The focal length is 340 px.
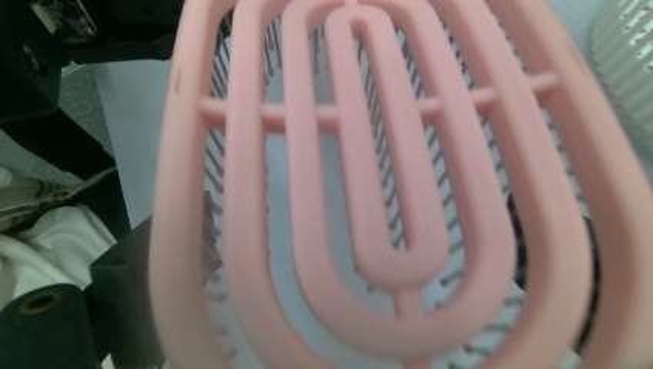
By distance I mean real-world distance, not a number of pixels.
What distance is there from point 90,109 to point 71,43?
1245 millimetres

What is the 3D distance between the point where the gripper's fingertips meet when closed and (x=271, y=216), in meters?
0.101

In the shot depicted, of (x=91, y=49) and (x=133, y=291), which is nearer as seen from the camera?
(x=133, y=291)

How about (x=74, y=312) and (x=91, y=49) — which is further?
(x=91, y=49)

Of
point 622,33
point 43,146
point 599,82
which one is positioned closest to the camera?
point 622,33

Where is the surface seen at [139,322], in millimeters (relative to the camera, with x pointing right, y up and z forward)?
(-37, -28, 67)

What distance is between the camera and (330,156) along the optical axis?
0.667 feet

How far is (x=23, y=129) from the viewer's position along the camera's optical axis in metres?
0.382

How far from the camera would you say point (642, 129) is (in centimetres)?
17.9

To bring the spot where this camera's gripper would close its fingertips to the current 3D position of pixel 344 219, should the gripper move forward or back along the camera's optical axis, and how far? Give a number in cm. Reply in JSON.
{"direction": "forward", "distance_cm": 8.0}

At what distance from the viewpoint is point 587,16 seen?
0.208m

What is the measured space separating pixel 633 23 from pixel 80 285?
0.413m

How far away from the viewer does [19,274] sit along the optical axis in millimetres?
285

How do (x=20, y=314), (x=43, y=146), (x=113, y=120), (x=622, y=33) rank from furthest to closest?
(x=43, y=146) > (x=113, y=120) > (x=622, y=33) > (x=20, y=314)

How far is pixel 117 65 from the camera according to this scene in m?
0.254

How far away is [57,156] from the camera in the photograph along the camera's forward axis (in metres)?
0.425

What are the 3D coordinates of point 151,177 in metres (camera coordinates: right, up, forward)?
(-0.117, 0.004, 0.224)

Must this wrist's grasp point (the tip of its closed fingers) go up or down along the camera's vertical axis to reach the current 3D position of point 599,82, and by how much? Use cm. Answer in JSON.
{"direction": "up", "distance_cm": 6.6}

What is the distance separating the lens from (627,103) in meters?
0.180

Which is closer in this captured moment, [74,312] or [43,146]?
[74,312]

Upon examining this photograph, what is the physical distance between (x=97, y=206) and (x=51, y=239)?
0.159 ft

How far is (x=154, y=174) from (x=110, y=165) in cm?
29.0

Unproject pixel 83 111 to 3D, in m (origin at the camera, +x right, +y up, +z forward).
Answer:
(-0.817, 0.244, 1.121)

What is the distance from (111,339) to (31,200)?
0.383m

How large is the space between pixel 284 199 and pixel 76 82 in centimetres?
133.2

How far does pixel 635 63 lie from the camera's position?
0.167m

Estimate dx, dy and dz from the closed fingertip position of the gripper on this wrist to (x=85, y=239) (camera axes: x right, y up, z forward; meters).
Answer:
(-0.238, -0.047, 0.204)
